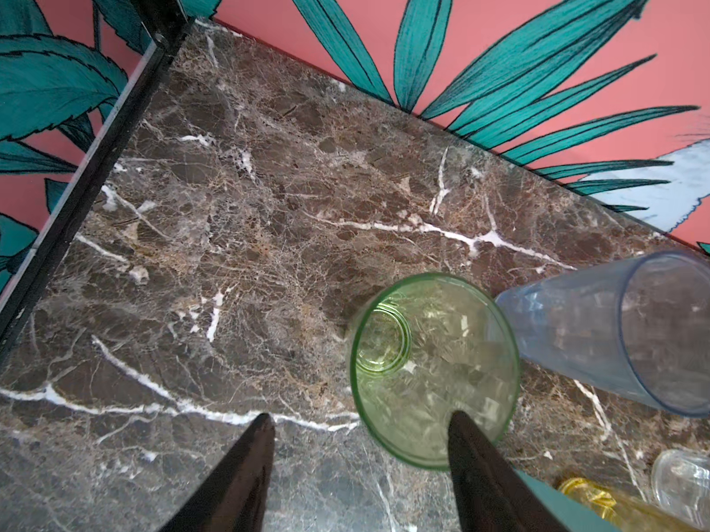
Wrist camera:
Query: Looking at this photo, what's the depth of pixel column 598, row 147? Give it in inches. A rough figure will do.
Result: about 11 inches
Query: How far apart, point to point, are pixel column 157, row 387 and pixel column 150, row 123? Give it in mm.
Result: about 219 millimeters
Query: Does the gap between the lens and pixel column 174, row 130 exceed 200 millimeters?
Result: yes
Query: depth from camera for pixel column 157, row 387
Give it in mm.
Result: about 249 millimeters
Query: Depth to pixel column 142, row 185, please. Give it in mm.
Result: about 268 millimeters
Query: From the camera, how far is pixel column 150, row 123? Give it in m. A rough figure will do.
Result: about 0.28 meters
